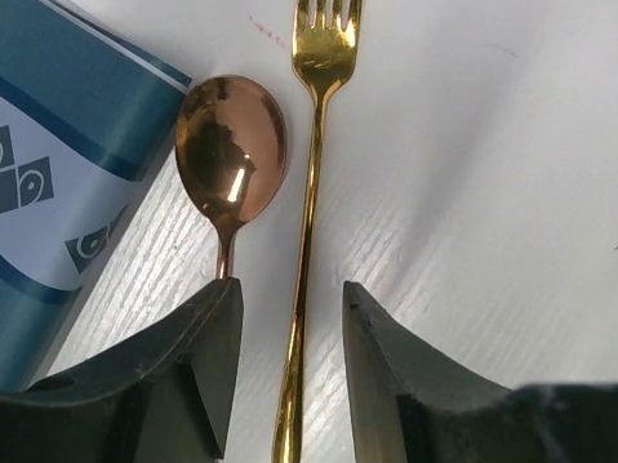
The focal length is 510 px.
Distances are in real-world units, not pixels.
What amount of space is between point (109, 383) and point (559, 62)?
0.189 meters

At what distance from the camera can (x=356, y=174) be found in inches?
7.49

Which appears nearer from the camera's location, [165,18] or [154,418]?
[154,418]

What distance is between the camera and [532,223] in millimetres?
196

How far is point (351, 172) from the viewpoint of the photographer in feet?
0.624

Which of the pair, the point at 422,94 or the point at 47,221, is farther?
the point at 422,94

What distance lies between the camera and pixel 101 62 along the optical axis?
0.539ft

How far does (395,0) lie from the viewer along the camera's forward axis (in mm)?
183

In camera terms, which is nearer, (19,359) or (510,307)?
(19,359)

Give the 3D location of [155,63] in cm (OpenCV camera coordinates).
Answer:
(-4.9, -5.4, 16.1)

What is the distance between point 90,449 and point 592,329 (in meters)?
0.205

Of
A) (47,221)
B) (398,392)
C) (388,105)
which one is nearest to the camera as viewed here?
(398,392)

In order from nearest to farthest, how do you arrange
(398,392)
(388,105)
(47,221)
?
(398,392), (47,221), (388,105)

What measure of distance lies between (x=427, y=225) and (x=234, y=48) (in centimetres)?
9.7

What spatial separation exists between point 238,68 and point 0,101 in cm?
8.3

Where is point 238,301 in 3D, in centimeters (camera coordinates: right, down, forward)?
(-2.1, 2.0, 14.7)

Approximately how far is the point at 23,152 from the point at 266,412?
0.430 feet

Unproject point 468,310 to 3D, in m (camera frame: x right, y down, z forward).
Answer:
(0.063, 0.031, 0.199)

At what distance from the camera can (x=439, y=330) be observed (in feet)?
0.656

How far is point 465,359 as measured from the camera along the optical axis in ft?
0.663

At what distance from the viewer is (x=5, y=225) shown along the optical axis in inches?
6.74

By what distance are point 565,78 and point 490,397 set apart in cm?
16.5

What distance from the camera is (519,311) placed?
20.1 cm
